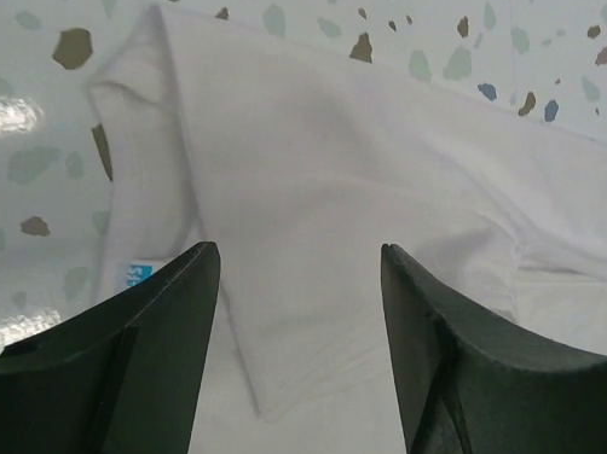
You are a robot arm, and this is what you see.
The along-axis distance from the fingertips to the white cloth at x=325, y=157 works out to 3.8 in.
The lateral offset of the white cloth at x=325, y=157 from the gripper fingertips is 0.4 in right.
